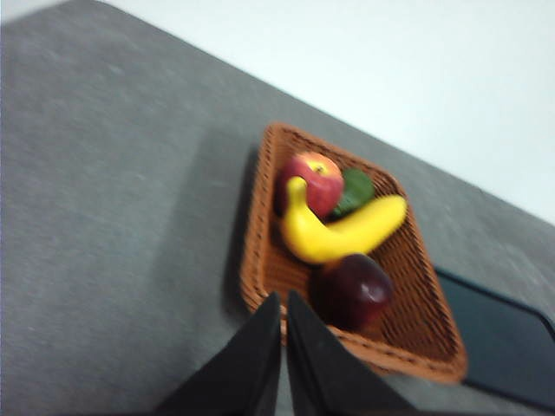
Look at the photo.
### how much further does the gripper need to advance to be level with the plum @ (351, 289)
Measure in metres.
0.169 m

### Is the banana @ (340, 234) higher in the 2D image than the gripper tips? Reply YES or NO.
YES

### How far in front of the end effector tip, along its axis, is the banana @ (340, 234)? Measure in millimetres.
239 mm

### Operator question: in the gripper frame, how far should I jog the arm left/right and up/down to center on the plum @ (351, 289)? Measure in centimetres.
5.3 cm to the right / 10.2 cm down

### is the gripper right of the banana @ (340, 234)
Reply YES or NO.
NO

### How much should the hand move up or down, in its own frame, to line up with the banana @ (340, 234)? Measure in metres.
0.084 m down

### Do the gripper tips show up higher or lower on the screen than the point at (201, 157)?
lower

